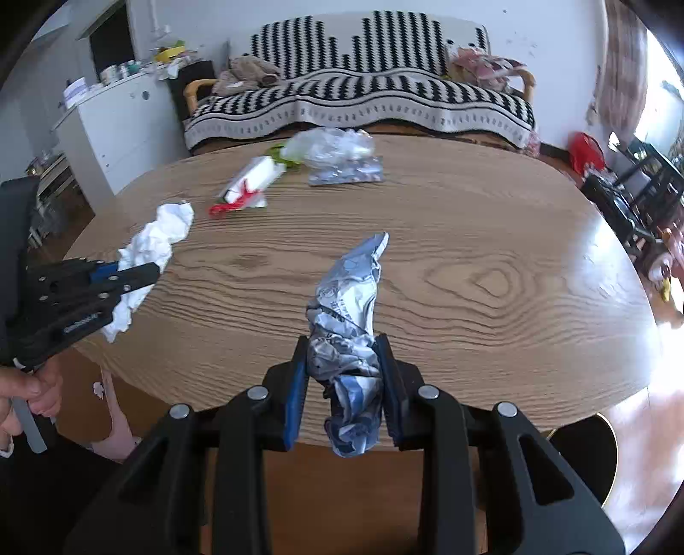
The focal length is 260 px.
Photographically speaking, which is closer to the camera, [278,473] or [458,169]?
[278,473]

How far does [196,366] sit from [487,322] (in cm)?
26.4

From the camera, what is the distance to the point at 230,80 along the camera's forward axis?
3.560 feet

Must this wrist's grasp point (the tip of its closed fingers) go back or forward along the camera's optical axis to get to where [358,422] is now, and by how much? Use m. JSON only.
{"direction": "back", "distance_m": 0.043}

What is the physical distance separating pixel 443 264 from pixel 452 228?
0.064 meters

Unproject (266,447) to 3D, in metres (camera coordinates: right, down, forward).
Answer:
(-0.022, 0.049, 0.063)

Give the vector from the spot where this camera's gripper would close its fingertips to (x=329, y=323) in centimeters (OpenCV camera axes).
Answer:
(-0.7, -1.9, -2.2)

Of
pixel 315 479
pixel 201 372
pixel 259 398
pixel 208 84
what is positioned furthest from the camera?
pixel 208 84

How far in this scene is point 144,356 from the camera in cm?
20.7

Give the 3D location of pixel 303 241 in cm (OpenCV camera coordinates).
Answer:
(-4.5, -4.4, 29.3)

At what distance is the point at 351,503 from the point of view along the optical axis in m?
0.134

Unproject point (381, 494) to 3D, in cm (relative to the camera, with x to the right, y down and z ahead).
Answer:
(2.7, 15.0, 13.6)

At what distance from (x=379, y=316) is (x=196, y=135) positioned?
4.346 feet

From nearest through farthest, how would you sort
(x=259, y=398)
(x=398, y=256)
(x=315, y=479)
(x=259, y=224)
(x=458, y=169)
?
1. (x=259, y=398)
2. (x=315, y=479)
3. (x=398, y=256)
4. (x=259, y=224)
5. (x=458, y=169)

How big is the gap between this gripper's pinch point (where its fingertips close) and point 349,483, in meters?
0.108

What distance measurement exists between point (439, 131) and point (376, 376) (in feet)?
3.669

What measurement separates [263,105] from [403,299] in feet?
3.643

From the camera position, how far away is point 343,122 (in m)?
0.948

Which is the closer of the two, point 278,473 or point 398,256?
point 278,473

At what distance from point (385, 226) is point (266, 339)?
18.1 cm

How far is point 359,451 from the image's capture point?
3.44 inches

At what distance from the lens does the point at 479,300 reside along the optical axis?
22.3 centimetres

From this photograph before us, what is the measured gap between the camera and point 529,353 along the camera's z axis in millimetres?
182

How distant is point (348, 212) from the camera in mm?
319

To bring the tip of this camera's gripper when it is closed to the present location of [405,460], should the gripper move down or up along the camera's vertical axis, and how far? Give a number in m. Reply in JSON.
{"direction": "down", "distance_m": 0.091}

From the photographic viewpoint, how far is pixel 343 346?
10.1 centimetres
